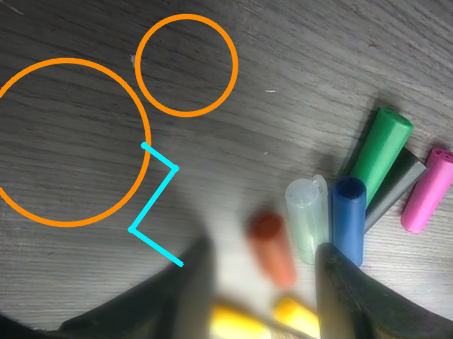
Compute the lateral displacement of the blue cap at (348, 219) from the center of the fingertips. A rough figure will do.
Right 29mm
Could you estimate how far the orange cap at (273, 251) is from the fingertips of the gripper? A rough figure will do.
4mm
